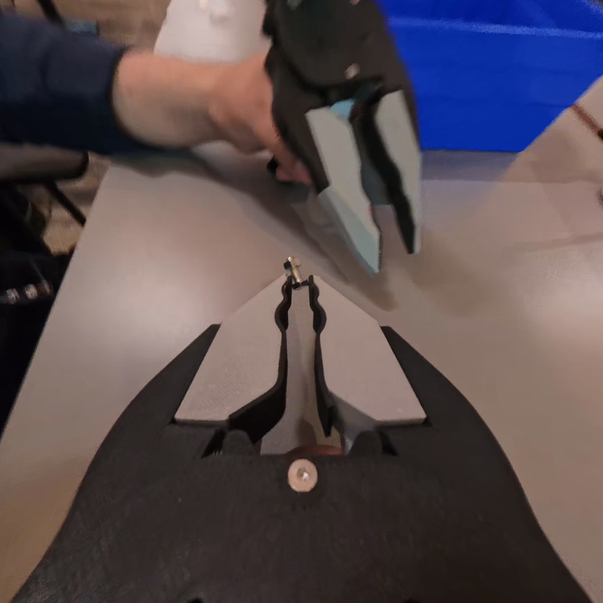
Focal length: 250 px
Prompt: For point (502, 50) and point (271, 303), which is farther from the camera?
Response: point (502, 50)

Prompt: Which one is more in the foreground, point (64, 197) or point (162, 124)?
Response: point (162, 124)

Prompt: What depth does the camera see point (392, 216) at?
Response: 244mm

Prompt: Need depth of point (323, 46) from the camera.
Response: 137mm

Prompt: Find the real distance, not the image one, between point (434, 280) and point (64, 197).
Response: 1052mm

Prompt: Calculate the distance from point (162, 124) to point (392, 216).
Response: 231mm

